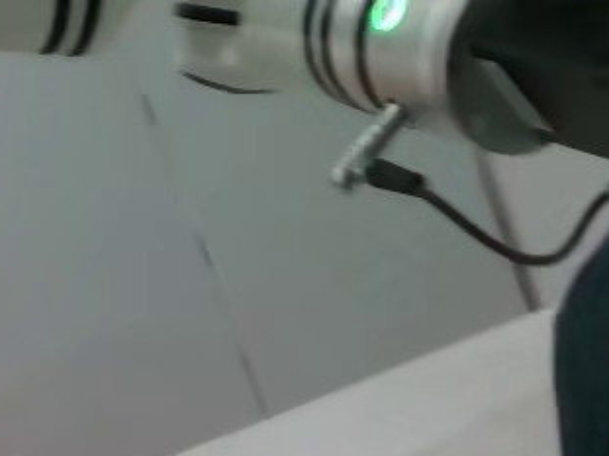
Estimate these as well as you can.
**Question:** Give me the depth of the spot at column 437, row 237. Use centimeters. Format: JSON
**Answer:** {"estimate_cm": 137.9}

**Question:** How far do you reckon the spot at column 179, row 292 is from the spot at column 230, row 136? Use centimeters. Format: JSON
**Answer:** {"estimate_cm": 19.3}

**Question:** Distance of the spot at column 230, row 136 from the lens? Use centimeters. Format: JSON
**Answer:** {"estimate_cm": 135.3}

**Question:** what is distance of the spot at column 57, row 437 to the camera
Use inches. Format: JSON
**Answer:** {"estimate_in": 55.3}

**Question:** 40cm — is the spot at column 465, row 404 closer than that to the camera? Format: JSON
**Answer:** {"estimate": false}

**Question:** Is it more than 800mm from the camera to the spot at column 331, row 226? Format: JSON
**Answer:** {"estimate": true}

